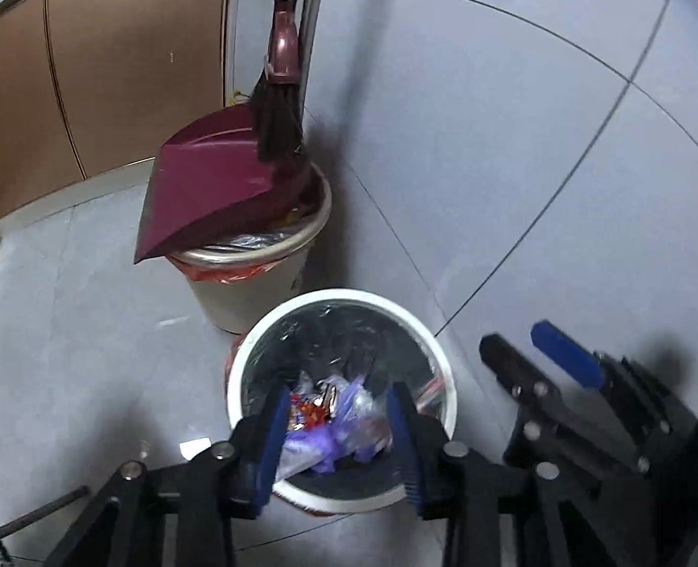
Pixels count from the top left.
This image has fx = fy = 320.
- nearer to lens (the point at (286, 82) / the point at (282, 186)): The point at (286, 82)
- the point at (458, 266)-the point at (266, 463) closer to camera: The point at (266, 463)
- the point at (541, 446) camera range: 3 inches
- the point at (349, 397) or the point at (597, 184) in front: The point at (597, 184)
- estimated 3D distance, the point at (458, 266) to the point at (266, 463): 11 inches
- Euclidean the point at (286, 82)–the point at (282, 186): 5 inches
